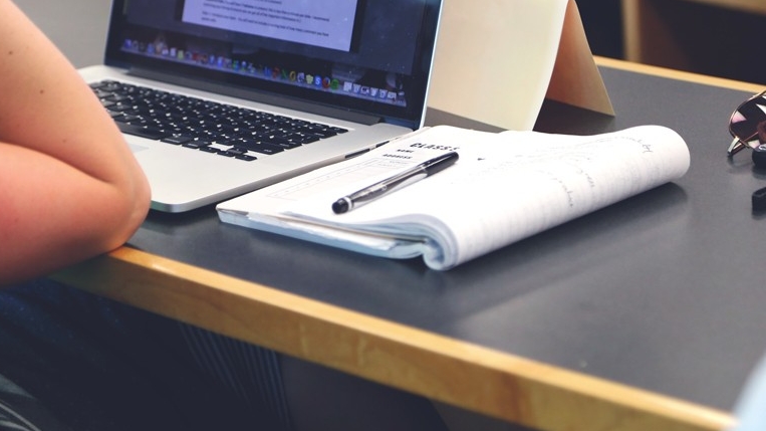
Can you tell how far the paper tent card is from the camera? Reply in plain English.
About 4.5 ft from the camera.

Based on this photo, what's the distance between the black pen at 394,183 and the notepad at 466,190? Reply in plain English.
Looks like 0.2 ft.

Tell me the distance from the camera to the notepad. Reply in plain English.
About 3.6 ft from the camera.

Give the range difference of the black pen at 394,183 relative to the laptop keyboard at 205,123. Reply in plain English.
Looks like -0.6 ft.

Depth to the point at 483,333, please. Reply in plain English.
It's roughly 3.2 ft from the lens.

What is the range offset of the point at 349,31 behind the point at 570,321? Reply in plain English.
My estimate is 1.2 ft.

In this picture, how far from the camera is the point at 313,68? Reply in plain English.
4.5 ft, roughly.

